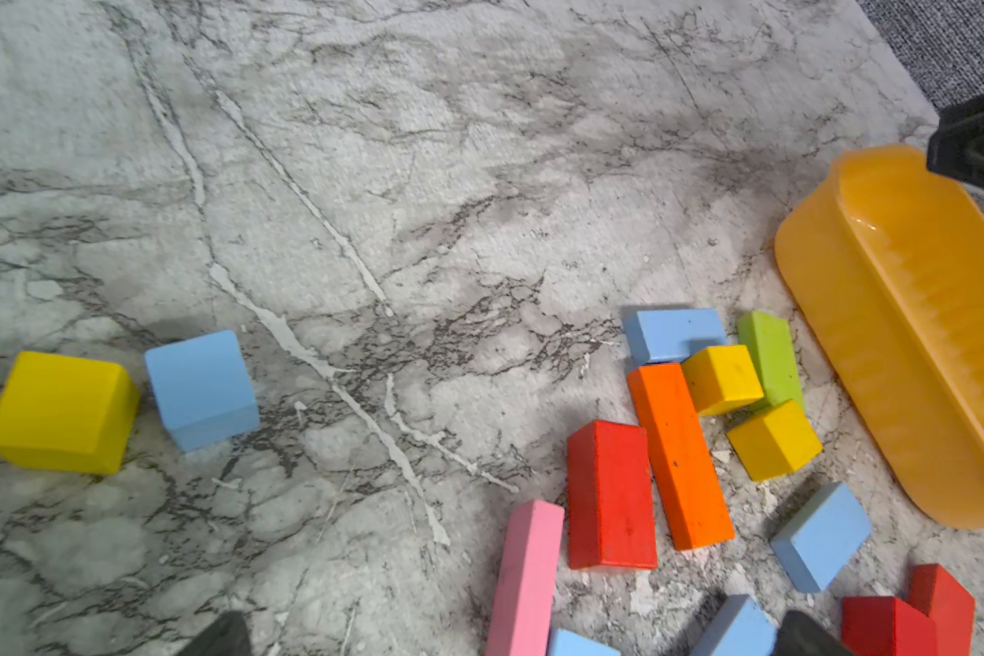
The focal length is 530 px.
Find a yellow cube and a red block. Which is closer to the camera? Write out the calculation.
Yellow cube: at (777, 444), depth ≈ 27.4 cm
Red block: at (609, 447), depth ≈ 23.5 cm
Depths: 23.5 < 27.4
Answer: red block
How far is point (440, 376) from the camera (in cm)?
25.0
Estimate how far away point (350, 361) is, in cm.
23.7
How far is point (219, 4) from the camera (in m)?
0.286
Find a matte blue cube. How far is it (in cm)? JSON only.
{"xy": [200, 378], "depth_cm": 18.5}
